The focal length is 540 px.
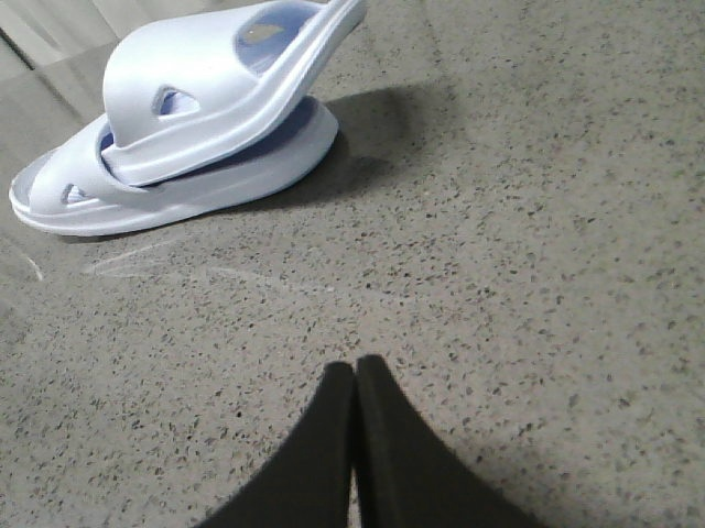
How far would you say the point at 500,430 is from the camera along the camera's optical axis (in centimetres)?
16.4

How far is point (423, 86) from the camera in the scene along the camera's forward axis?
323mm

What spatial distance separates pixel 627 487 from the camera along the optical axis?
0.140 m

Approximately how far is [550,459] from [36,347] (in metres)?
0.277

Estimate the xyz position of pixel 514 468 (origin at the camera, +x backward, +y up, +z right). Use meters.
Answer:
(-0.155, -0.061, 0.045)

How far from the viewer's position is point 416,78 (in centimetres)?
33.2

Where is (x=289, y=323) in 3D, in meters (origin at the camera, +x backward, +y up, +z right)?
(-0.232, -0.031, -0.029)

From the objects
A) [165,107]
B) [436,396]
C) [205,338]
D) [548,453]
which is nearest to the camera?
[548,453]

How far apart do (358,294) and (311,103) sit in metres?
0.123

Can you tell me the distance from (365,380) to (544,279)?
114mm

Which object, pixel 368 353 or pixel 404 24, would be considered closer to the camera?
pixel 368 353

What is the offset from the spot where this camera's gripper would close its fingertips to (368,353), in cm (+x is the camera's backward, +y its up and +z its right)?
(-8.6, -0.6, 0.4)

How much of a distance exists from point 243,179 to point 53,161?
0.466 ft

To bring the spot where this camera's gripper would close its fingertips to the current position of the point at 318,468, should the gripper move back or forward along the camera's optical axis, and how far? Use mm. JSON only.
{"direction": "back", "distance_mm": 43}

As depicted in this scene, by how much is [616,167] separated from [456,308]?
3.40 inches

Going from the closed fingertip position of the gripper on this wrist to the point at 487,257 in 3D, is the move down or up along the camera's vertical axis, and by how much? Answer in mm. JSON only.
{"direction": "up", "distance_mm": 30}

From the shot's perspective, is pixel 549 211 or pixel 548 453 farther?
pixel 549 211

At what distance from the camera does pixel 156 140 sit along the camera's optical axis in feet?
0.930

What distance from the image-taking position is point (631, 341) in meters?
0.166

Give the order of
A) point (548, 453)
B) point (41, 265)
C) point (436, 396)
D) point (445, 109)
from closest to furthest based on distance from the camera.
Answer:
1. point (548, 453)
2. point (436, 396)
3. point (445, 109)
4. point (41, 265)

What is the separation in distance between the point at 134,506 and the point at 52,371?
11.5 centimetres

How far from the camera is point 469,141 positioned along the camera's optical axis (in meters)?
0.267

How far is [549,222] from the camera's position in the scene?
21.0cm

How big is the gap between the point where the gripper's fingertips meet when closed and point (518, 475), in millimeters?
65

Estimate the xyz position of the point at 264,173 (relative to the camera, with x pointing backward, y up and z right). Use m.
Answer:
(-0.291, 0.043, -0.050)

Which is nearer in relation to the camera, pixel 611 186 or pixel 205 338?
pixel 611 186

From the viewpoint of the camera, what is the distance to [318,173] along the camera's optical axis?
1.002 ft
